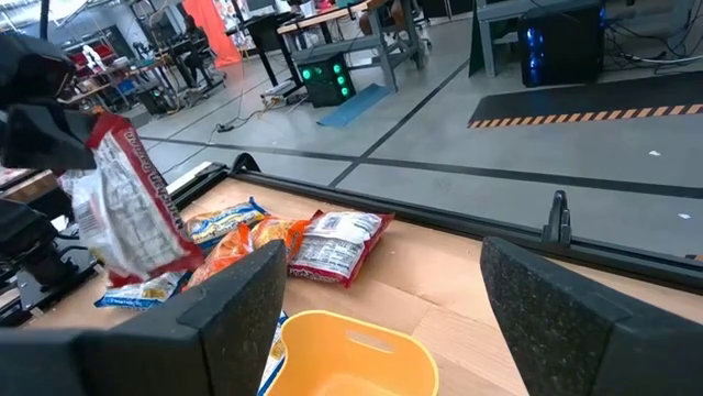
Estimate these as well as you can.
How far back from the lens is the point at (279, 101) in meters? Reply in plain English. Looks like 4.27 m.
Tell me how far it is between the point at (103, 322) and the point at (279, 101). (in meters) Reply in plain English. Close to 3.99 m.
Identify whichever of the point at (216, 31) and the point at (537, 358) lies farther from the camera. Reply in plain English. Looks like the point at (216, 31).
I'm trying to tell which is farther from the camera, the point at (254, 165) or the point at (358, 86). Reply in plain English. The point at (358, 86) is deeper.
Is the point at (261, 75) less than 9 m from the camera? yep
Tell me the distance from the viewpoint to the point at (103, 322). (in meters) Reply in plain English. I'd say 0.53 m.
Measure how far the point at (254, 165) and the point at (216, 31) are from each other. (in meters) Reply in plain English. roughly 4.87 m
